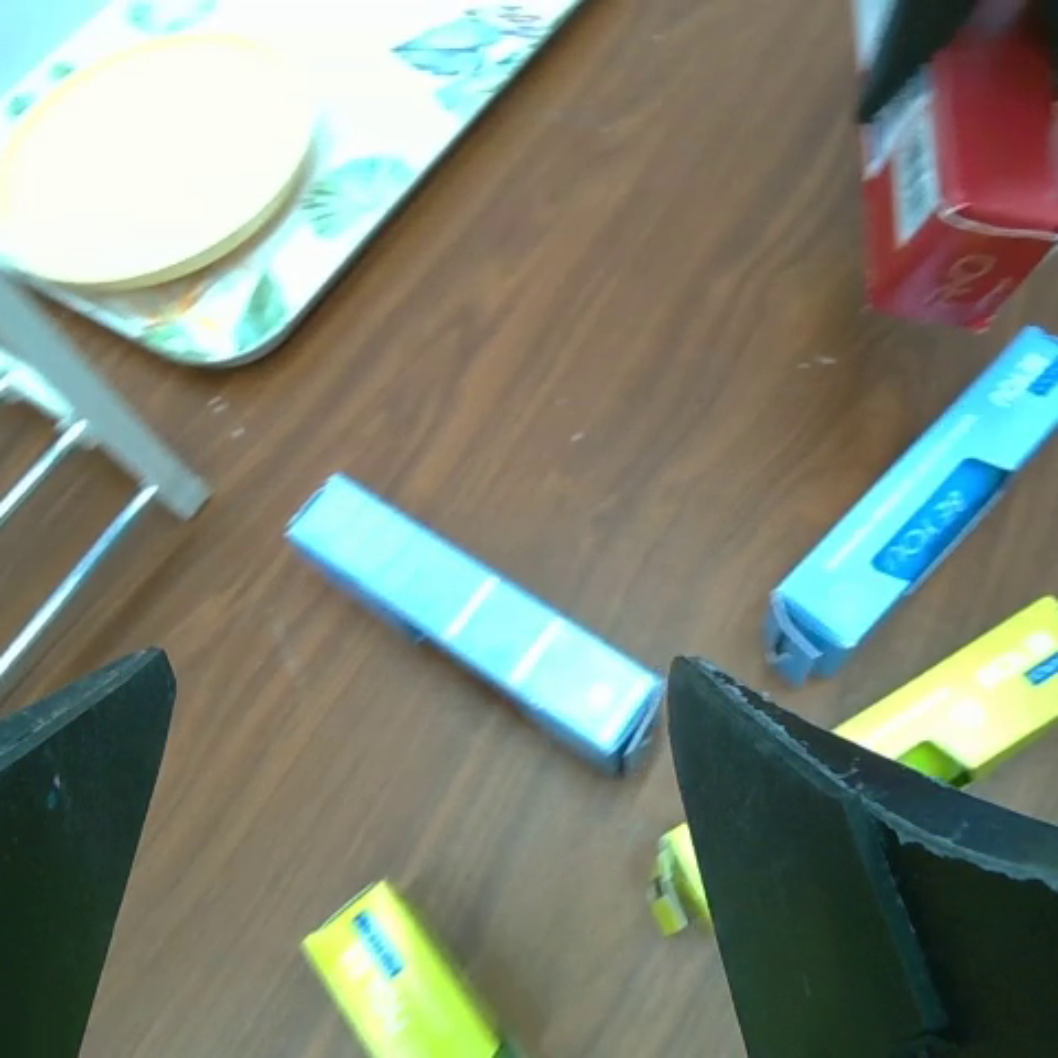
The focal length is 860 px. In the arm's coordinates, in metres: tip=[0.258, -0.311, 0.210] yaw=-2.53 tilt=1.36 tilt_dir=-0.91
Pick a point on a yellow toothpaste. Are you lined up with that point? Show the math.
Yellow toothpaste: at (966, 715)
Where the gripper would land if lowered straight down: (537, 856)
Error right in the picture ≈ 0.146 m
Error up in the picture ≈ 0.034 m
Picture right, in the arm's axes = (cos(yaw), sin(yaw)) = (cos(-2.53), sin(-2.53)) = (-0.819, -0.574)
Picture up, in the arm's axes = (-sin(yaw), cos(yaw)) = (0.574, -0.819)
Move = error right × picture right + error up × picture up = 0.146 × (-0.819, -0.574) + 0.034 × (0.574, -0.819) = (-0.100, -0.112) m
Goal = tip + move = (0.258, -0.311) + (-0.100, -0.112) = (0.158, -0.423) m
Length of the move = √((-0.100)² + (-0.112)²) = 0.150 m
Lined up (within 0.02 m)? 0.150 ≥ 0.02, so no
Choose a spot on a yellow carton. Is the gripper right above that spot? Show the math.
Yellow carton: at (397, 990)
Where the gripper would land if lowered straight down: (537, 856)
Error right in the picture ≈ -0.040 m
Error up in the picture ≈ -0.044 m
Picture right, in the arm's axes = (cos(yaw), sin(yaw)) = (cos(-2.53), sin(-2.53)) = (-0.819, -0.574)
Picture up, in the arm's axes = (-sin(yaw), cos(yaw)) = (0.574, -0.819)
Move = error right × picture right + error up × picture up = -0.040 × (-0.819, -0.574) + (-0.044) × (0.574, -0.819) = (0.008, 0.059) m
Goal = tip + move = (0.258, -0.311) + (0.008, 0.059) = (0.266, -0.252) m
Length of the move = √(0.008² + 0.059²) = 0.060 m
Lined up (within 0.02 m)? 0.060 ≥ 0.02, so no
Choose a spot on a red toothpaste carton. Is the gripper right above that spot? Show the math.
Red toothpaste carton: at (962, 181)
Where the gripper would land if lowered straight down: (537, 856)
Error right in the picture ≈ 0.152 m
Error up in the picture ≈ 0.170 m
Picture right, in the arm's axes = (cos(yaw), sin(yaw)) = (cos(-2.53), sin(-2.53)) = (-0.819, -0.574)
Picture up, in the arm's axes = (-sin(yaw), cos(yaw)) = (0.574, -0.819)
Move = error right × picture right + error up × picture up = 0.152 × (-0.819, -0.574) + 0.170 × (0.574, -0.819) = (-0.027, -0.226) m
Goal = tip + move = (0.258, -0.311) + (-0.027, -0.226) = (0.231, -0.537) m
Length of the move = √((-0.027)² + (-0.226)²) = 0.228 m
Lined up (within 0.02 m)? 0.228 ≥ 0.02, so no
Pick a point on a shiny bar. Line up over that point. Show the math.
Shiny bar: at (25, 486)
Where the gripper would land if lowered straight down: (537, 856)
Error right in the picture ≈ -0.225 m
Error up in the picture ≈ 0.163 m
Picture right, in the arm's axes = (cos(yaw), sin(yaw)) = (cos(-2.53), sin(-2.53)) = (-0.819, -0.574)
Picture up, in the arm's axes = (-sin(yaw), cos(yaw)) = (0.574, -0.819)
Move = error right × picture right + error up × picture up = -0.225 × (-0.819, -0.574) + 0.163 × (0.574, -0.819) = (0.278, -0.004) m
Goal = tip + move = (0.258, -0.311) + (0.278, -0.004) = (0.536, -0.315) m
Length of the move = √(0.278² + (-0.004)²) = 0.278 m
Lined up before the move (within 0.02 m)? 0.278 ≥ 0.02, so no
